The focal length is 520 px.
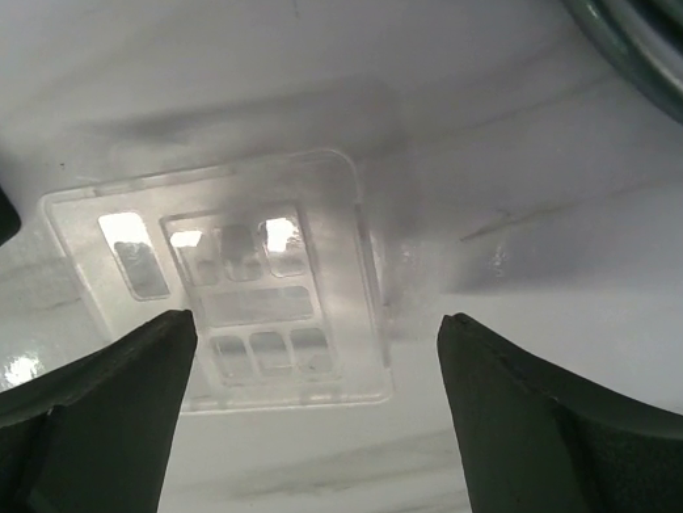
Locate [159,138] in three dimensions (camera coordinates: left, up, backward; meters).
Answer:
(0.052, 0.034, -0.146)

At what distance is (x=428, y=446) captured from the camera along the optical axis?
20.0cm

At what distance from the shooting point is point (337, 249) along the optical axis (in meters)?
0.159

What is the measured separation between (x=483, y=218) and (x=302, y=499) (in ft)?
0.498

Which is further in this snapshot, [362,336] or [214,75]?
[362,336]

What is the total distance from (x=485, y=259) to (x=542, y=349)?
4.0 centimetres

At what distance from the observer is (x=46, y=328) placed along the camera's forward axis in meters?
0.188

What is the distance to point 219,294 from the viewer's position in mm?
172

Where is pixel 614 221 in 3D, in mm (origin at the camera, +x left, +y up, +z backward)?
(-76, 10, -145)

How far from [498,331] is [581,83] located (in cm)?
7.9

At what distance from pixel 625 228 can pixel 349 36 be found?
3.66 inches

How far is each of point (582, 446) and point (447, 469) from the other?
14.6 cm

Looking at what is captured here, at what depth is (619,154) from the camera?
5.35 inches

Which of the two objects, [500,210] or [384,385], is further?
[384,385]

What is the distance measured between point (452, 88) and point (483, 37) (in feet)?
0.044

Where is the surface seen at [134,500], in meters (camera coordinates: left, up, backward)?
(0.042, -0.049, -0.101)

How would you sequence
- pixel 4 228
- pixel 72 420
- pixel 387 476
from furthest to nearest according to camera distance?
1. pixel 387 476
2. pixel 4 228
3. pixel 72 420

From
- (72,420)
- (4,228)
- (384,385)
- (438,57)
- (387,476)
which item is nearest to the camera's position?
(72,420)

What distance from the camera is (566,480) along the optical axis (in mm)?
75

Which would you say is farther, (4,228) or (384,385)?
(384,385)

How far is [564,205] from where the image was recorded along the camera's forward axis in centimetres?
14.5

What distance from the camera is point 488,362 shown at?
0.109 meters

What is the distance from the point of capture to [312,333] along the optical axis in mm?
177
